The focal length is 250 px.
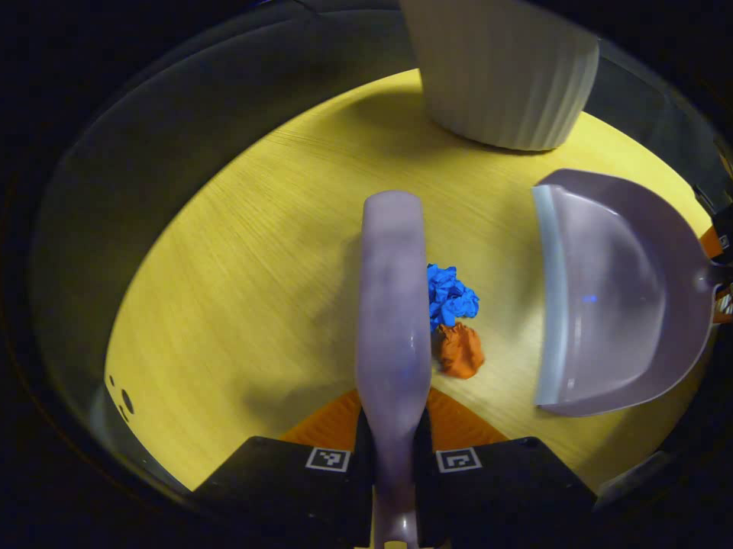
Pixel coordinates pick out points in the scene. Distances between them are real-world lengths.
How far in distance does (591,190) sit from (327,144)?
0.284 meters

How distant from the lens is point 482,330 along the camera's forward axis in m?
0.142

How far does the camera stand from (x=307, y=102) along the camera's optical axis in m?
0.291

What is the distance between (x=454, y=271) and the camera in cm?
14.8

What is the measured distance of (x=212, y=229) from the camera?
238 millimetres

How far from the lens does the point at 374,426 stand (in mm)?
95

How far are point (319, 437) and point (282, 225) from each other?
7.51 inches

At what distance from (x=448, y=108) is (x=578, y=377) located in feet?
0.935

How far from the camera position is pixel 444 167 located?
19.5 centimetres

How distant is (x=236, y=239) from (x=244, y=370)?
5.56 inches

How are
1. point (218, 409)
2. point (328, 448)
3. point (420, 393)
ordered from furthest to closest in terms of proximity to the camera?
point (218, 409), point (420, 393), point (328, 448)

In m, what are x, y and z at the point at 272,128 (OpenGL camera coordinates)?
(-0.154, 0.257, -0.297)

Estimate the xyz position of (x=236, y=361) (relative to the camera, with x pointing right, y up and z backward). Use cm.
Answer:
(-11.3, -8.2, -17.5)

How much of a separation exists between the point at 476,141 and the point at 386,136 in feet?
0.316

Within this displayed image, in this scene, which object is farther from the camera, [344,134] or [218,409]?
[344,134]

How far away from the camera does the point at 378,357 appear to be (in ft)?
0.339

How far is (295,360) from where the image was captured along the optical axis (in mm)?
165

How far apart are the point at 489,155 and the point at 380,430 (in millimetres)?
265

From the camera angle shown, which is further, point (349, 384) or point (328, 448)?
point (349, 384)

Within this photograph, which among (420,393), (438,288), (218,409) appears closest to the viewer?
(420,393)

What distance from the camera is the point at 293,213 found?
21.3 centimetres

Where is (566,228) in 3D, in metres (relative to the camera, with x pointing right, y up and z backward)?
(0.161, 0.045, -0.147)

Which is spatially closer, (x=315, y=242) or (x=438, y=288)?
(x=438, y=288)
